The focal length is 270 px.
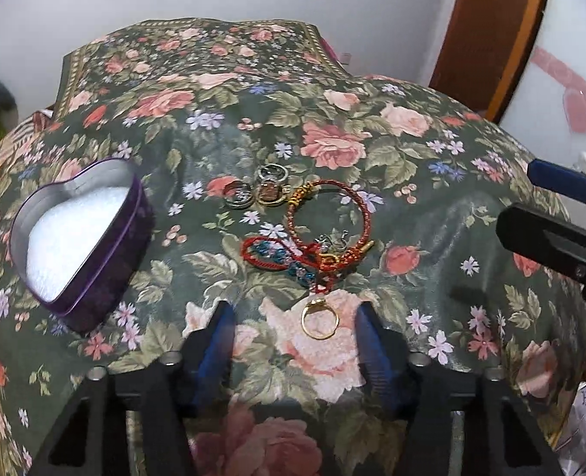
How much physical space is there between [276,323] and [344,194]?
0.096 metres

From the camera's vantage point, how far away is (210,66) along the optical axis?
1.130 ft

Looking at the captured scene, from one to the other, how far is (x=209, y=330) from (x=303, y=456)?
0.215 ft

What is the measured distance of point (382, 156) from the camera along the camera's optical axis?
7.18 inches

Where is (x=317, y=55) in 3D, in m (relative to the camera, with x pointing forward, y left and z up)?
(0.631, -0.068, 0.523)

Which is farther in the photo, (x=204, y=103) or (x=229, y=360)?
(x=204, y=103)

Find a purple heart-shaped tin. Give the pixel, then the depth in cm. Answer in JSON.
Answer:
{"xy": [79, 239], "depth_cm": 11.1}

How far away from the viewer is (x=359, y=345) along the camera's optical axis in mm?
109

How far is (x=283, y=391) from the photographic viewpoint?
100mm

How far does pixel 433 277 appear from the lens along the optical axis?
12.5cm

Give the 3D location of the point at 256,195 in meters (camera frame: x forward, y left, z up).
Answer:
(0.175, 0.024, 0.028)

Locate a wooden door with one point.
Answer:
(494, 36)

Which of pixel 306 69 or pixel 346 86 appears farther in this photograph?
pixel 306 69

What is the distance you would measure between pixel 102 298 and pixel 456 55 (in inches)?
90.68

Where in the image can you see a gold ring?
(320,319)

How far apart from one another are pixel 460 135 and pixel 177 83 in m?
0.275

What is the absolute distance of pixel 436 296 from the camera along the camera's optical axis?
120mm

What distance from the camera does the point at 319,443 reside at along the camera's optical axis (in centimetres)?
8.4

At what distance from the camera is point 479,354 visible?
0.094 m

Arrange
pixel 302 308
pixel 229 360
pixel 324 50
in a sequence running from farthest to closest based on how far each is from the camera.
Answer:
pixel 324 50
pixel 302 308
pixel 229 360
